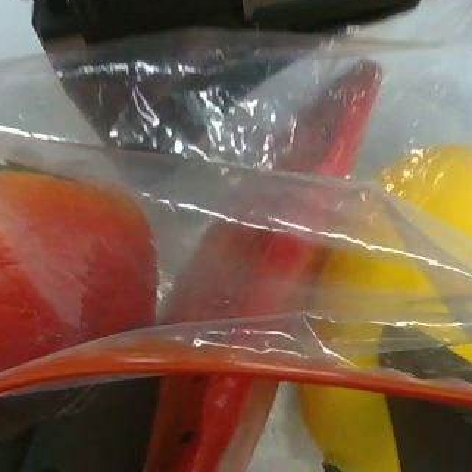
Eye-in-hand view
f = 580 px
Which direction, right or left in the image, do you nudge the watermelon slice seen at (199, 463) to move it nearer the yellow fruit seen at (431, 246)? Return JSON.
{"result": "right"}
If you cropped inward from the right edge of this photo, which would be cut off first, the yellow fruit seen at (431, 246) or the watermelon slice seen at (199, 463)? Return JSON.
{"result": "the yellow fruit"}
If the robot grabbed at the view's centre and missed the orange-red fruit seen at (5, 277), which way should the next attempt move, left or right? Return JSON.
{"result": "left"}
